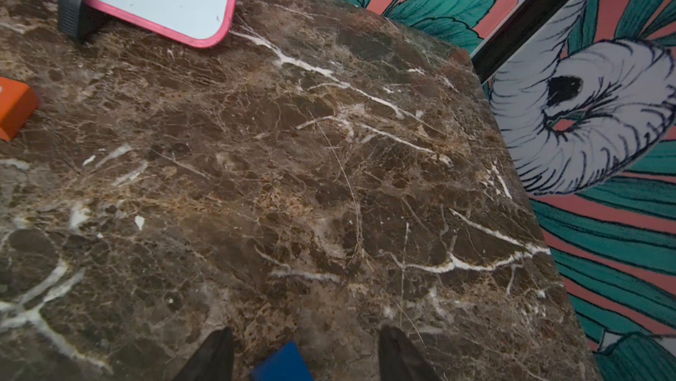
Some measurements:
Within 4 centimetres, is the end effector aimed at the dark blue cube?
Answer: no
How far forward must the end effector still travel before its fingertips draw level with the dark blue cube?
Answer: 2.7 centimetres forward.
